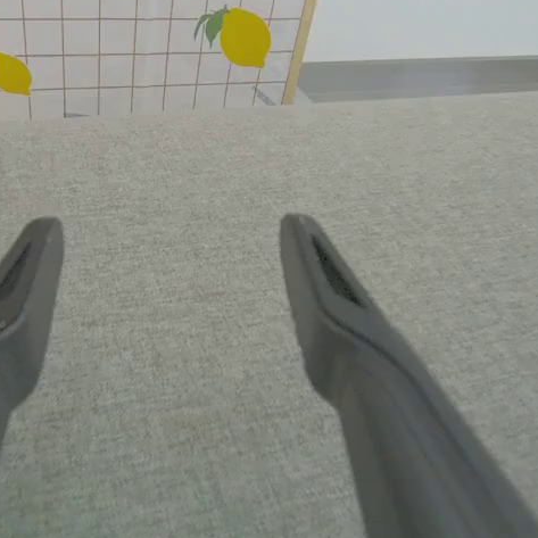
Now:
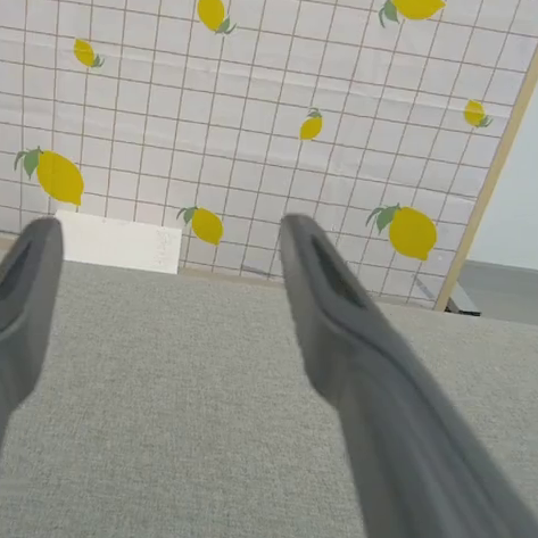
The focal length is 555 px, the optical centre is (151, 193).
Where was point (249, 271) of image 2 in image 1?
[74, 117]
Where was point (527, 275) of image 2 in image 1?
[358, 68]
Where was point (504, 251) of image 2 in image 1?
[335, 46]
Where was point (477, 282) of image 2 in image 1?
[314, 83]
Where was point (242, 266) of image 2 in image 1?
[65, 115]
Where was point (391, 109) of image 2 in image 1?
out of view
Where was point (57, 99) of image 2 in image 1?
out of view
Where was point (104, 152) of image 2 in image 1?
out of view
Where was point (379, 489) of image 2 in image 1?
on the gripper
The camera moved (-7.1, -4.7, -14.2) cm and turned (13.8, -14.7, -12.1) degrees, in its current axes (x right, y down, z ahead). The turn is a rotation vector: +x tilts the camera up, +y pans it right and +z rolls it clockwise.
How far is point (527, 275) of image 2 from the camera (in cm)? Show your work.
Same point in image 1: (358, 68)
Lens distortion: too large to triangulate
Estimated depth ≈ 115.0 cm
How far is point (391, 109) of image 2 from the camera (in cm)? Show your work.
Same point in image 1: out of view, so can't triangulate
Estimated depth ≈ 84.0 cm
